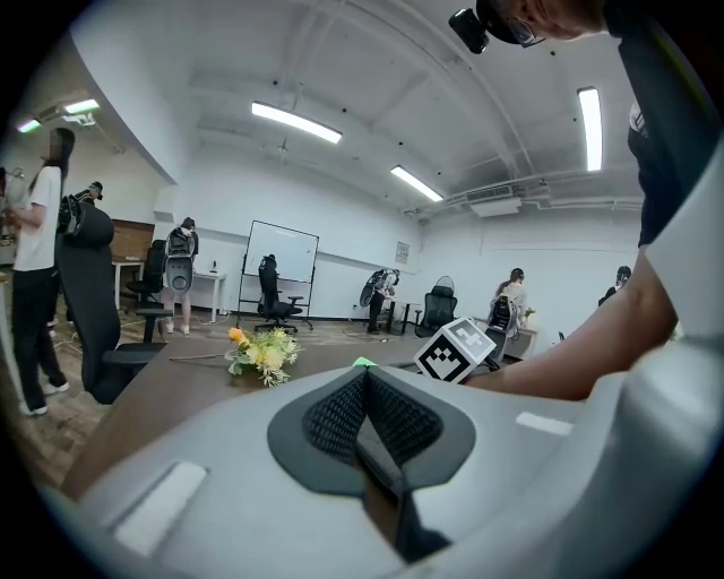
Q: Looking at this photo, is the surface at [292, 319] farther from the camera than the surface at [425, 274]? Return a boolean.
A: false
Q: Could you figure out which of the surface at [375, 282] and the surface at [389, 241] is farther away?
A: surface at [389, 241]
Q: How much distance separates the camera from the surface at [246, 150]? I need it in m. Leave out the unit.
A: 2.32
Q: What's the distance from my viewpoint to the surface at [235, 222]? I need it in m. Leave out the unit.
A: 2.48
Q: What depth would a depth sensor at the camera report for the surface at [415, 164]? I need it in m. Leave out the unit.
A: 2.69
